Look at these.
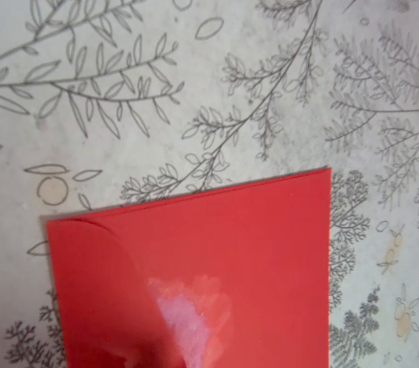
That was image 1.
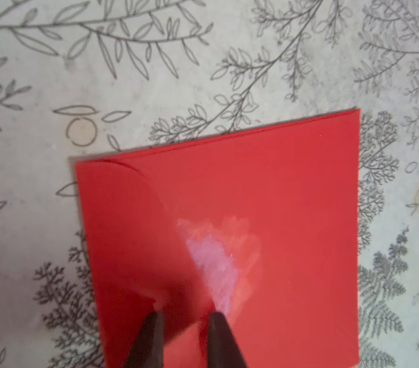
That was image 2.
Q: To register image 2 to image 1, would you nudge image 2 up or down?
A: Down.
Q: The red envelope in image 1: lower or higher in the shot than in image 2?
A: Lower.
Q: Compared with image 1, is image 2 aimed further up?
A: No.
